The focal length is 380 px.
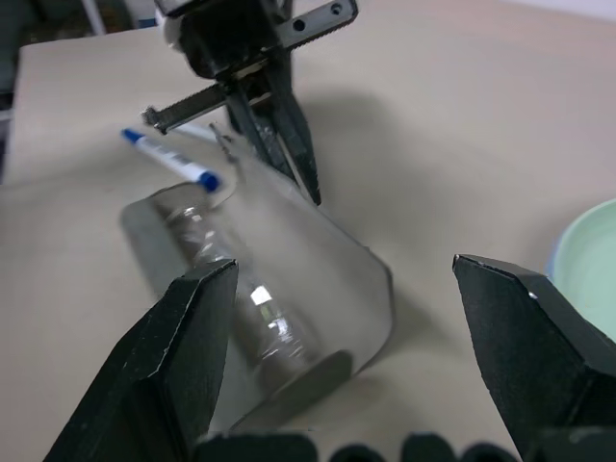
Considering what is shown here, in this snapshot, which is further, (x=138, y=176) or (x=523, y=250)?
(x=138, y=176)

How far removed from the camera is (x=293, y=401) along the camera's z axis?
0.15 m

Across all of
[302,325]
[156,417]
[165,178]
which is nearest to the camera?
[156,417]

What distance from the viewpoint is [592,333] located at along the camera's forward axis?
0.209 feet

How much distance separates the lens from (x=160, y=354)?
62 millimetres

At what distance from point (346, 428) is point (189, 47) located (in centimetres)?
18.7

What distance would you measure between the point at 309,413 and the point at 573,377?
0.11 metres

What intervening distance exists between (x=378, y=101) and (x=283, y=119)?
0.17 m

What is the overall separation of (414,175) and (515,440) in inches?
7.91

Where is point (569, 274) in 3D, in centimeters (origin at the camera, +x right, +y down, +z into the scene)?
(12.6, 2.1, 17.9)

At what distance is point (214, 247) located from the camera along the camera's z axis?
7.95 inches

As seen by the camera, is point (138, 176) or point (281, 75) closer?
point (281, 75)

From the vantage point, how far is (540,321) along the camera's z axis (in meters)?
0.07

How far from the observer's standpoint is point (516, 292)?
75mm

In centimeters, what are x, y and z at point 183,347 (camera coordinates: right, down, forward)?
(-2.1, 2.1, 6.6)

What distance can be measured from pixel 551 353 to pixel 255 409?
0.11m

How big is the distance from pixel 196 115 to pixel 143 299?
0.11m

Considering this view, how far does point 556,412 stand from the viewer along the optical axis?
0.06 meters

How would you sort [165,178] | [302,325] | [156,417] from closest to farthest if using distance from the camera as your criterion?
[156,417] → [302,325] → [165,178]

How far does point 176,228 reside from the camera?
0.20m

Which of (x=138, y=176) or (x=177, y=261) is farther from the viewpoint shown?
(x=138, y=176)

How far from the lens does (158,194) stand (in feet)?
0.75

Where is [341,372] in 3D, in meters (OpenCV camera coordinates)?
(0.015, 0.057, 0.154)
